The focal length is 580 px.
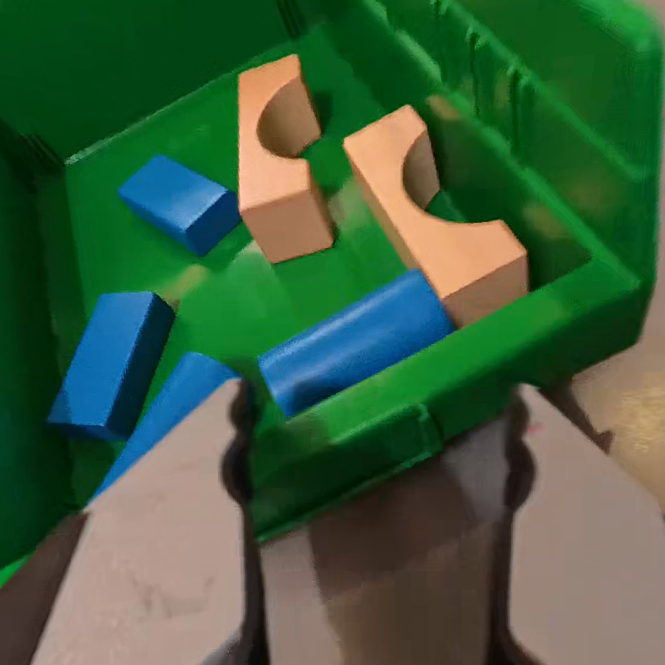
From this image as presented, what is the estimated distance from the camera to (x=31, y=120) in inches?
14.05

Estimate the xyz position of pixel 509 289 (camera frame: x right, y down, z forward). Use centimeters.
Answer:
(5.5, -1.1, 17.7)

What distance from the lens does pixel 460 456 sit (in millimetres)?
181

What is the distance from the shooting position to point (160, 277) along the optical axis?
28.0 centimetres

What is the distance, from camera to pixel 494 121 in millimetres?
178

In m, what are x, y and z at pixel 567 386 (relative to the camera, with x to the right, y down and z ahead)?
(0.078, 0.019, 0.183)

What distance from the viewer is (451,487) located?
176 mm

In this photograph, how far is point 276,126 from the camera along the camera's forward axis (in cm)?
27.7

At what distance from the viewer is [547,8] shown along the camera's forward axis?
5.39 inches

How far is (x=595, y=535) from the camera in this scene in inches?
3.13

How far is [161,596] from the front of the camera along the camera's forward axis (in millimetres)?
74
